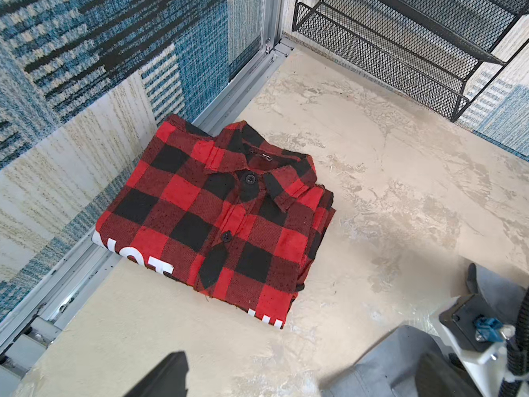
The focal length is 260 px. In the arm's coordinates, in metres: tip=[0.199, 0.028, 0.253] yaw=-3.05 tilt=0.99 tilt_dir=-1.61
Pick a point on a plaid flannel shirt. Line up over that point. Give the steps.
Plaid flannel shirt: at (220, 213)
Spot straight below the gripper: (254, 374)
Error right in the image ≈ -0.060 m
Error up in the image ≈ 0.169 m
Image right, in the arm's axes = (cos(yaw), sin(yaw)) = (cos(-3.05), sin(-3.05)) = (-0.996, -0.091)
Image up, in the arm's axes = (-sin(yaw), cos(yaw)) = (0.091, -0.996)
Move = error right * image right + error up * image up = -0.060 * (-0.996, -0.091) + 0.169 * (0.091, -0.996) = (0.075, -0.163) m
New position = tip + move = (0.199, 0.028) + (0.075, -0.163) = (0.274, -0.135) m
Distance to move = sqrt(0.075^2 + (-0.163)^2) = 0.179 m
Lined up already (within 0.02 m)? 0.179 >= 0.02, so no
